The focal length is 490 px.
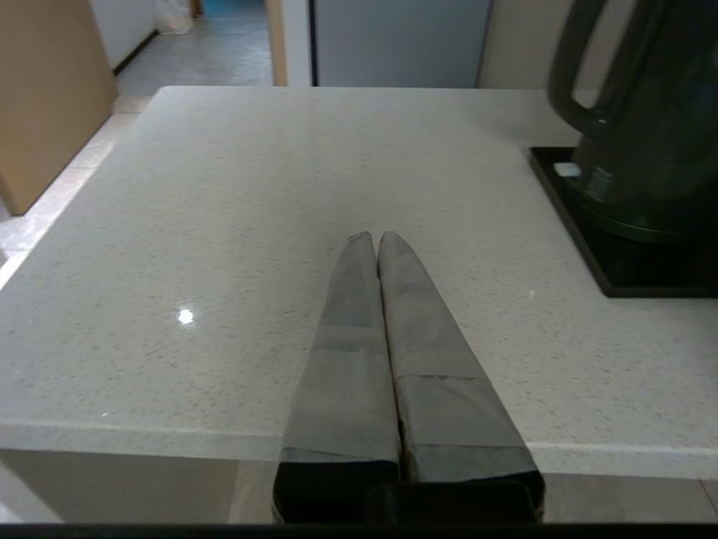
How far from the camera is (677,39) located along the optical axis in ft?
1.297

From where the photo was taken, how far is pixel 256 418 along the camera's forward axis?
13.27 inches

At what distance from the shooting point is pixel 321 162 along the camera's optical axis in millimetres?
593

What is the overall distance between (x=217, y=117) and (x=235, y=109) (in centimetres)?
3.5

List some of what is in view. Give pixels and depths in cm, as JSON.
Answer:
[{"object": "kettle", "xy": [666, 112], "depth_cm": 42.3}]

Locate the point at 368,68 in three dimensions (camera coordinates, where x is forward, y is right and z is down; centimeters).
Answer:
(163.6, 2.5, -67.4)

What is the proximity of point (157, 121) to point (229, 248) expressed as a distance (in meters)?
0.312

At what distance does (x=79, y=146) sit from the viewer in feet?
6.643

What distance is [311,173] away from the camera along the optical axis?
0.576 m

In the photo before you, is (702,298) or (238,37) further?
(238,37)

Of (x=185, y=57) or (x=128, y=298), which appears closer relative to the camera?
(x=128, y=298)

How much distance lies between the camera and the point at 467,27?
1565 mm

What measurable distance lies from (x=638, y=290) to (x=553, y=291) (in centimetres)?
7.1

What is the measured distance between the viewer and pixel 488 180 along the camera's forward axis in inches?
22.45

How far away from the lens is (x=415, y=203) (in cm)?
53.6

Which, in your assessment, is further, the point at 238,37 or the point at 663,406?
the point at 238,37

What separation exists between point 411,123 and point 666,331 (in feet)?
1.322

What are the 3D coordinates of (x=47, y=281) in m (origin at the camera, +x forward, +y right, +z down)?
(0.429, -0.291, 0.011)
